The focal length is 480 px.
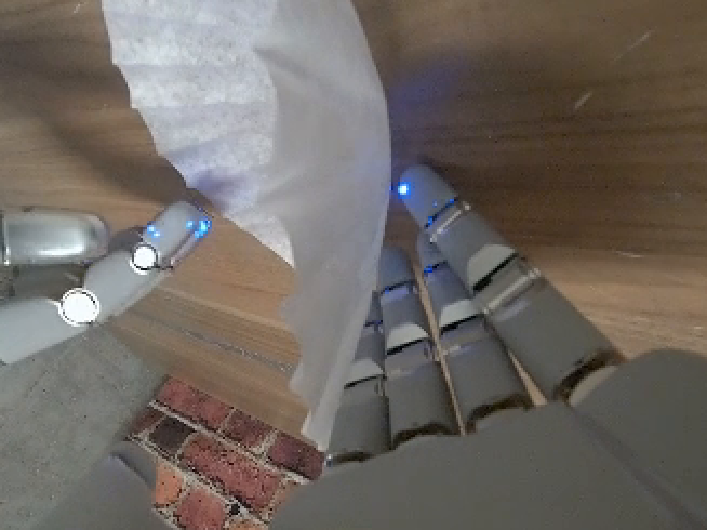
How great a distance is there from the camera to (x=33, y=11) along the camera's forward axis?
0.23 meters

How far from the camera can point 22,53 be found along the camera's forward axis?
263mm

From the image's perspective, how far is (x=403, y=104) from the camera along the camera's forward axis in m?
0.16

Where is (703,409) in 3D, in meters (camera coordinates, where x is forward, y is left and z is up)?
(0.062, -0.044, -0.017)

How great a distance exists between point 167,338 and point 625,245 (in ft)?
1.98

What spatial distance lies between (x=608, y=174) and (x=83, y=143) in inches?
11.83

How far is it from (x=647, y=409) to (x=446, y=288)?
2.40 inches

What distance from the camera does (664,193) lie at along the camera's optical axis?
142 mm

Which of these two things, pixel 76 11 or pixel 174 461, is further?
pixel 174 461

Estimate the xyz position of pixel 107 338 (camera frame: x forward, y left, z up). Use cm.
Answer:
(86.8, 46.4, -12.8)

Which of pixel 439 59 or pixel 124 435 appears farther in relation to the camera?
pixel 124 435

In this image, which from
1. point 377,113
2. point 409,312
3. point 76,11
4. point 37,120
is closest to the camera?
point 409,312

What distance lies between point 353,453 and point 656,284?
0.410ft

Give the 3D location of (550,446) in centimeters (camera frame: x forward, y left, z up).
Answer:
(6.4, -2.6, -2.3)

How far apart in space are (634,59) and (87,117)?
0.28 metres

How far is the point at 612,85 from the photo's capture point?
5.06 inches

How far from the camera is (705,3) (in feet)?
0.36

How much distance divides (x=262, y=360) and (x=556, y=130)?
39.1 cm

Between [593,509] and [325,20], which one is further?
[325,20]

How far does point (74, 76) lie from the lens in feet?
0.83

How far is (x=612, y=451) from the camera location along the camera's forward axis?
6.1 cm

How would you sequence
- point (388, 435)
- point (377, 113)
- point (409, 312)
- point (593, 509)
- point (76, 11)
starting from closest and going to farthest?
1. point (593, 509)
2. point (388, 435)
3. point (409, 312)
4. point (377, 113)
5. point (76, 11)

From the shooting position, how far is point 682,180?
13.7 centimetres
